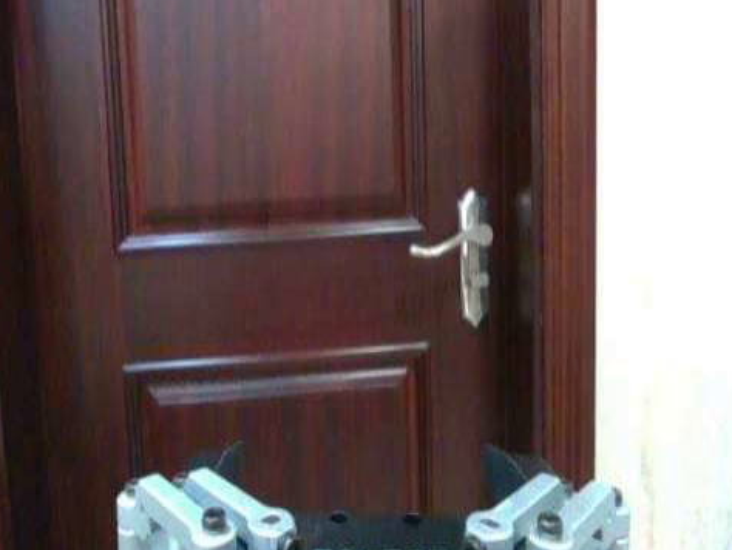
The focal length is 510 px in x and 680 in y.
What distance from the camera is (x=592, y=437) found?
25.06 inches

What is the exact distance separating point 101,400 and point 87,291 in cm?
11.5

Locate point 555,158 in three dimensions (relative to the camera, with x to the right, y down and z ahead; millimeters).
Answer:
(228, -106, 622)

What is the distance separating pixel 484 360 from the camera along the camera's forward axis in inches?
28.77

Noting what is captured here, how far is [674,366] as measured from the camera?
66.6cm

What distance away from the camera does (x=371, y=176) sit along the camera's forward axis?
707mm

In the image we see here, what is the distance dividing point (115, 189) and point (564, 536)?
67.7 cm

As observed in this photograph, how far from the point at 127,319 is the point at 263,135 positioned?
0.27 meters

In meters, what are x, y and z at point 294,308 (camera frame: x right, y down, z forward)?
(-0.099, 0.034, 0.700)

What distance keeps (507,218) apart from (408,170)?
144mm

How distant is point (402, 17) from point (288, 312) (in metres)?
0.34

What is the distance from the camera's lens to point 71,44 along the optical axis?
25.53 inches

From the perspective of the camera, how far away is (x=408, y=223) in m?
0.71

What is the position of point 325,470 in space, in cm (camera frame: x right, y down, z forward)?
(-5.8, 21.0, 71.9)

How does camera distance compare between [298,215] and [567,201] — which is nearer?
[567,201]

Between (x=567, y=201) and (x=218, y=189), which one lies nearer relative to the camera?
(x=567, y=201)

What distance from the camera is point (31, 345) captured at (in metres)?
0.65

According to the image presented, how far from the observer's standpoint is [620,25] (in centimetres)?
63.9

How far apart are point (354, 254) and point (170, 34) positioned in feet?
1.09

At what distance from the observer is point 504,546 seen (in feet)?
0.41

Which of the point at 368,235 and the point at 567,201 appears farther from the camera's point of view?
the point at 368,235
